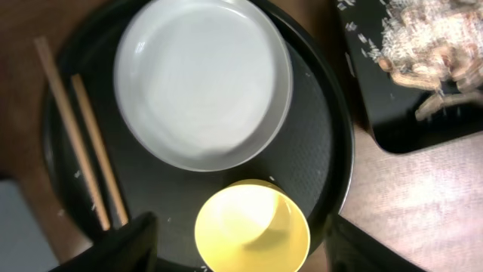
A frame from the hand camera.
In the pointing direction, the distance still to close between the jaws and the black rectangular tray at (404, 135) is 16 cm.
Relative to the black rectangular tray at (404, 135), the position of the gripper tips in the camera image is lower.
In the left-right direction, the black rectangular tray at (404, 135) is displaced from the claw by 17 cm right.
